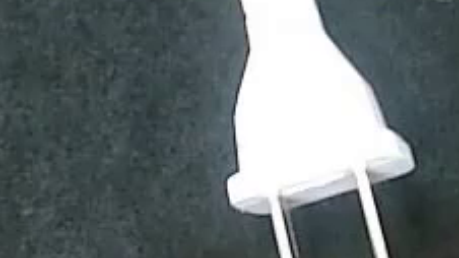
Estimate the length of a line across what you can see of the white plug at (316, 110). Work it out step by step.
Real span ≈ 1.9 cm
Endpoints: (239, 153), (367, 82)
Span in pixels = √((367 - 239)² + (153 - 82)²) = 146 px
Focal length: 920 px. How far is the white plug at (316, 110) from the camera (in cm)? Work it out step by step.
Distance from the camera = focal length · real span / span in pixels = 920 · 1.9 / 146 = 12.0 cm
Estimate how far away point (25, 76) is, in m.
0.138
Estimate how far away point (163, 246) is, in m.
0.135
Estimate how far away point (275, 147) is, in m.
0.123
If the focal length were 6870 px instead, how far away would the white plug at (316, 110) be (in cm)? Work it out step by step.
Distance from the camera = focal length · real span / span in pixels = 6870 · 1.9 / 146 = 89.4 cm
